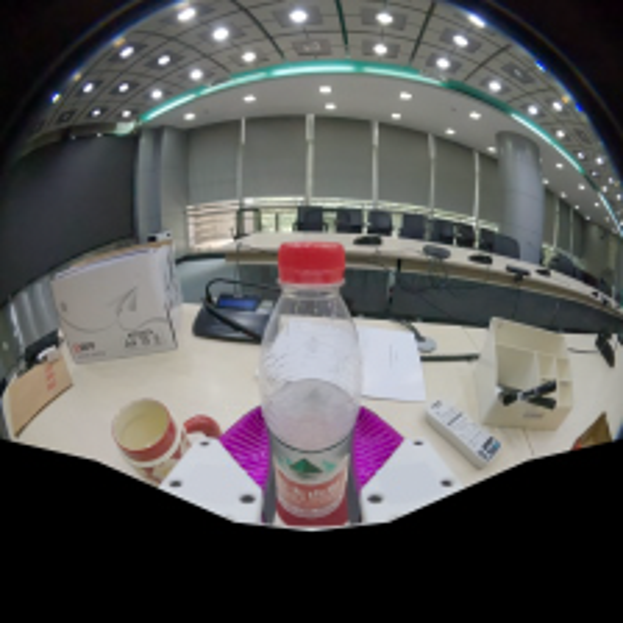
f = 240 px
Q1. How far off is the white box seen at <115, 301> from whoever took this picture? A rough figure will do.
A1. Looks like 367 mm.

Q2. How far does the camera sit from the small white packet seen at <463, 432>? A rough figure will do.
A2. About 254 mm from the camera.

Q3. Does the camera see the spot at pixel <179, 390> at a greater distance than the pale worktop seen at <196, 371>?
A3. No.

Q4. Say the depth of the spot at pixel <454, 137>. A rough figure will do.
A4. Roughly 3508 mm.

